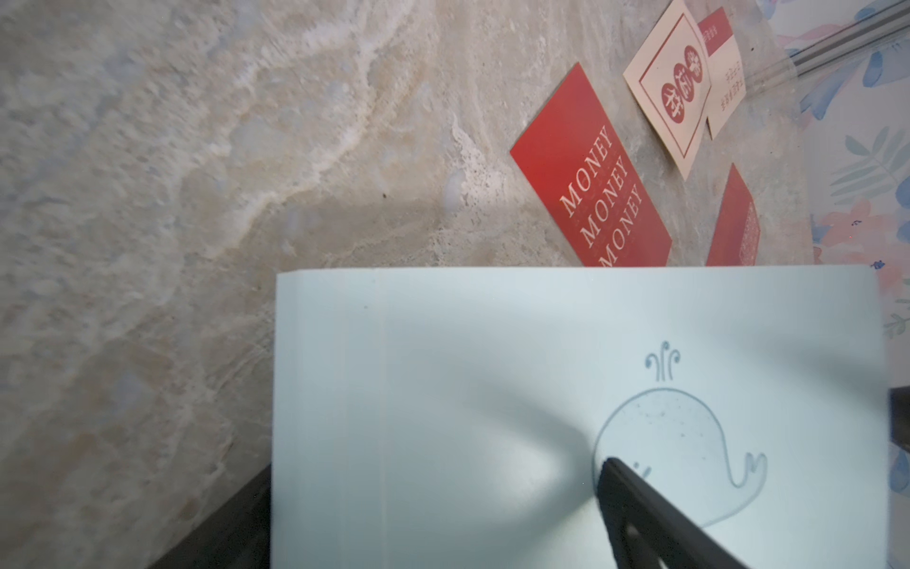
> What is the projected distance from the fingertips to the red MONEY card located at (570, 155) along the approach direction? Answer in a sentence.
In the pointing direction, the distance still to close between the jaws and the red MONEY card located at (570, 155) is 13.3cm.
> Find the gripper-frame vertical offset from the pointing axis to the red MONEY card located at (570, 155). Answer in a sentence.
The tool-frame vertical offset from the gripper line to the red MONEY card located at (570, 155) comes out to 7.0cm up.
> What left-right shift would put the TCP in line with the red MONEY card located at (570, 155)? Answer in a sentence.
To be in line with the red MONEY card located at (570, 155), the fingertips should slide 7.0cm right.
